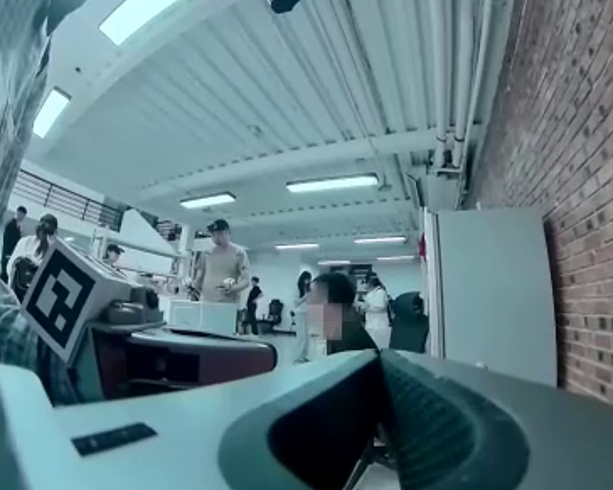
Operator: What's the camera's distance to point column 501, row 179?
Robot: 4.8 ft
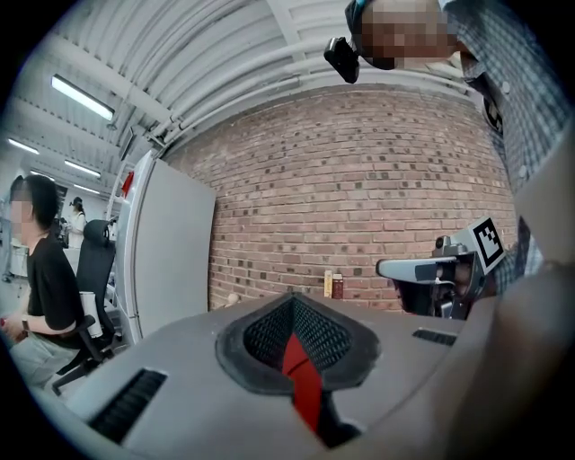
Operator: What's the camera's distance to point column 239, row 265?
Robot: 2.8 ft
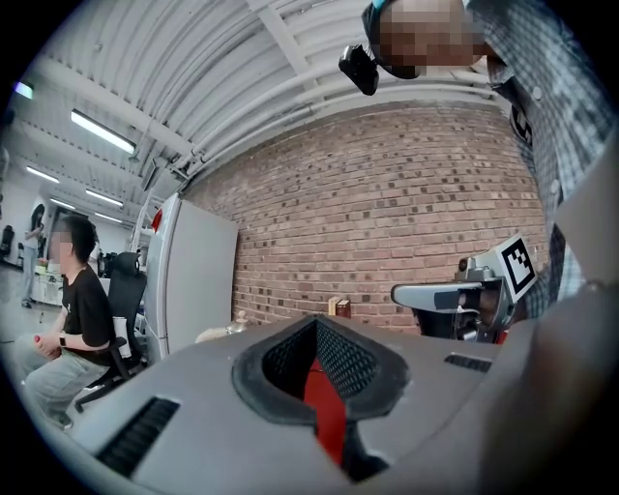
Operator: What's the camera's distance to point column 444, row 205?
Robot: 2.1 ft
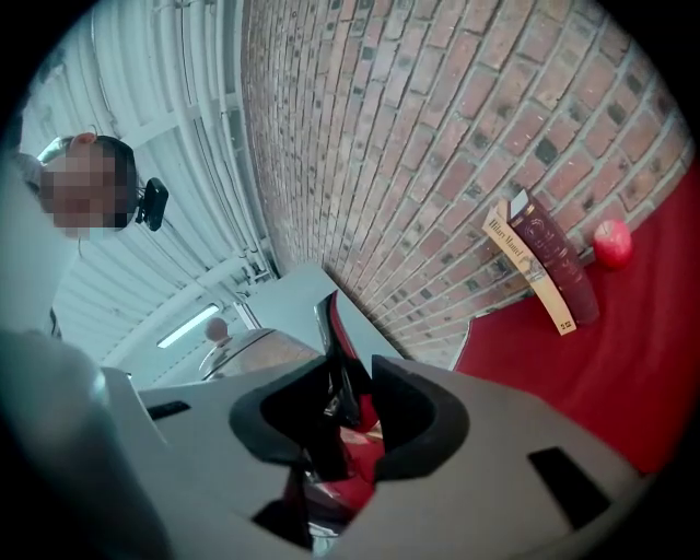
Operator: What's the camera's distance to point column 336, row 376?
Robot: 0.3 ft
